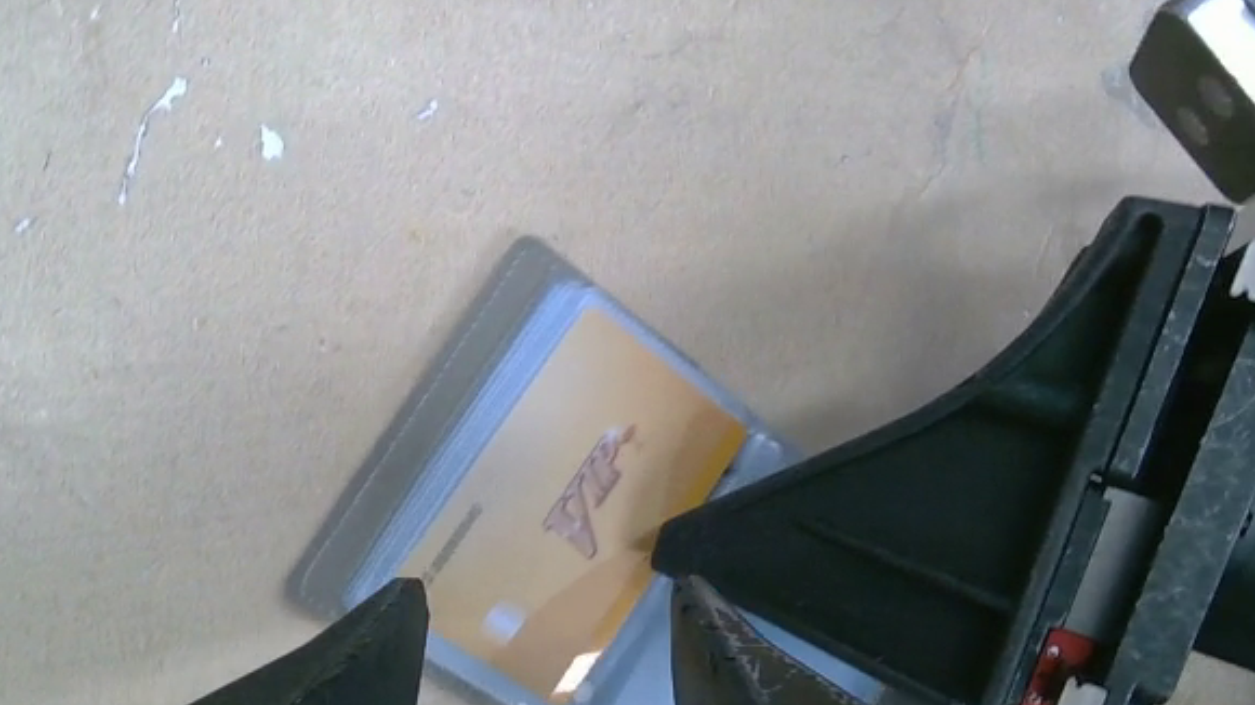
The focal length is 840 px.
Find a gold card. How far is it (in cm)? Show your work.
Location: (531, 561)
Endpoints: (471, 654), (670, 368)
Span in pixels = sqrt((670 - 471)**2 + (654 - 368)**2) = 348 px
Actual span ~ 8.6 cm
Distance = focal length * actual span / span in pixels = 840 * 8.6 / 348 = 20.8 cm
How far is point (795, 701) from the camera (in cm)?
8.9
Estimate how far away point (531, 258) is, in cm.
21.0
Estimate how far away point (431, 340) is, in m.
0.204
